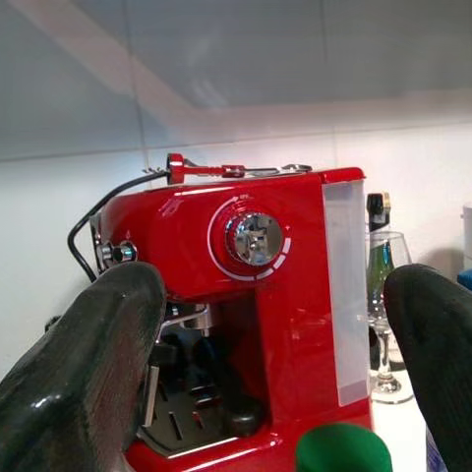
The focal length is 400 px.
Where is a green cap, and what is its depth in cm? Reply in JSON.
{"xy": [369, 454], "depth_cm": 12.9}
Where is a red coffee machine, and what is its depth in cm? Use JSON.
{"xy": [260, 359], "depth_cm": 38.1}
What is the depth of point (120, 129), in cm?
51.8
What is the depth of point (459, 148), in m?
0.723
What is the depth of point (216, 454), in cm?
36.4
